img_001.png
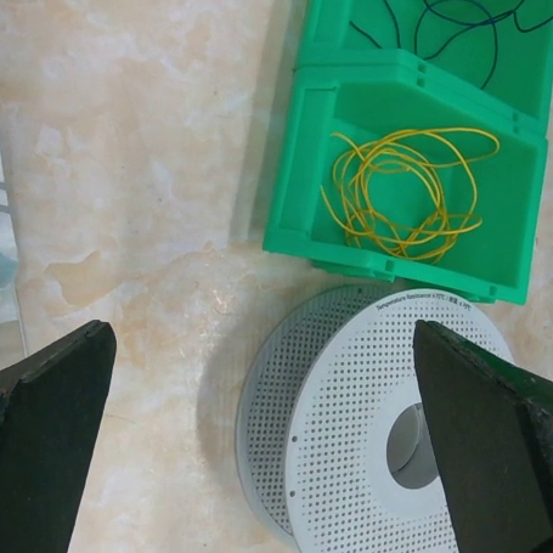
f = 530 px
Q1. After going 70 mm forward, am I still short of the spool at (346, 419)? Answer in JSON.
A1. {"result": false}

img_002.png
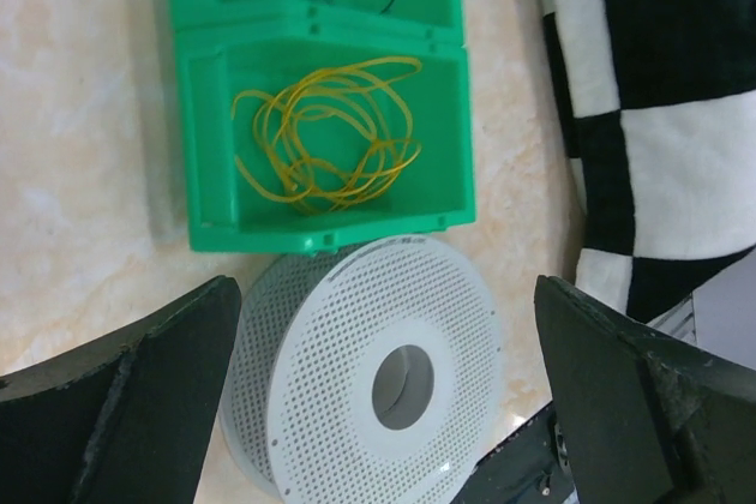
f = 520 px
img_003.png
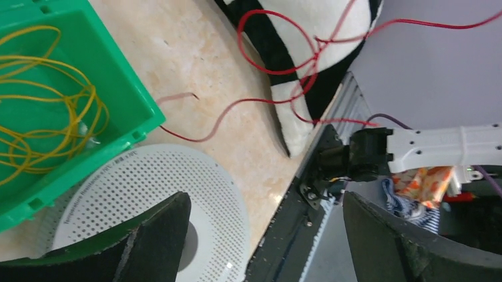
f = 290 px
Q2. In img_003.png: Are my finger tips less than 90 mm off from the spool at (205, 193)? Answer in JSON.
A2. {"result": false}

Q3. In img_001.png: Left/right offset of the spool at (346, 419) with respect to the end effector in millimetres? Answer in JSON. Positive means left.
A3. {"left_mm": -49}

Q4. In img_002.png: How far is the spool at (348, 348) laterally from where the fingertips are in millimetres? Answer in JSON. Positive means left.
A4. {"left_mm": 22}

